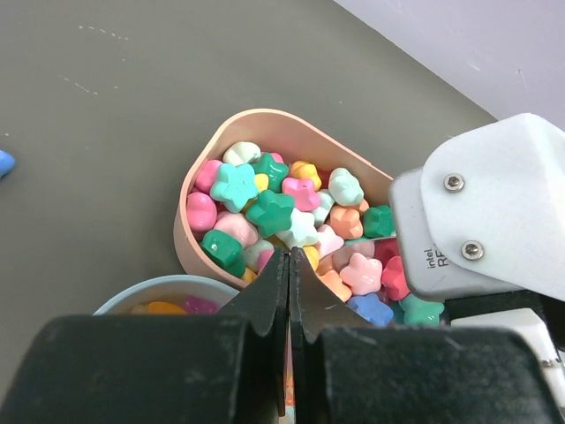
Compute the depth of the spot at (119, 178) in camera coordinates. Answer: approximately 18.1 cm
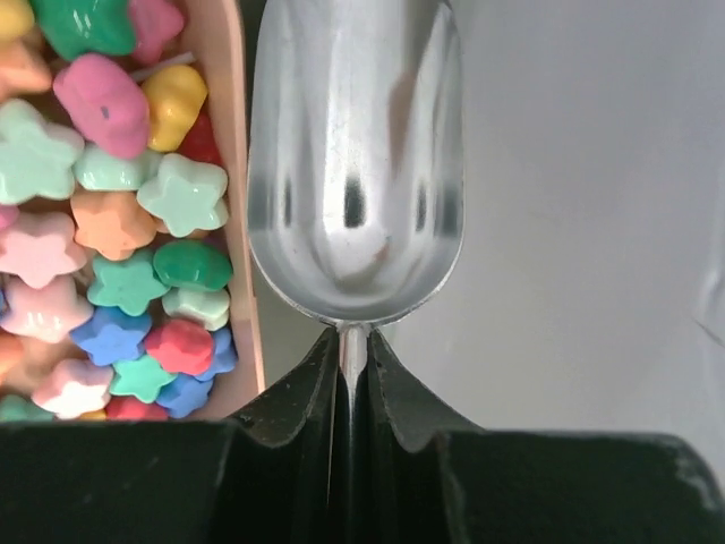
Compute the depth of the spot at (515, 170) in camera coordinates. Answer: approximately 21.0 cm
